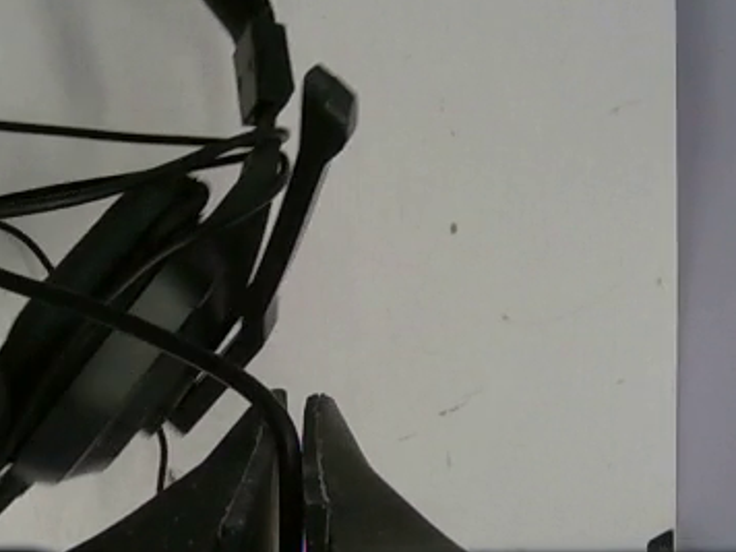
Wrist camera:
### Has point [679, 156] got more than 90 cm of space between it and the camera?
no

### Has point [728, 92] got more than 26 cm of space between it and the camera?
yes

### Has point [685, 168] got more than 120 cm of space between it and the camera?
no

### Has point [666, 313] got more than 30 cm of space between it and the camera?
yes

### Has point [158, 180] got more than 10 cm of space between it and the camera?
yes

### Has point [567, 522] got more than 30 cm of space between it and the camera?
yes

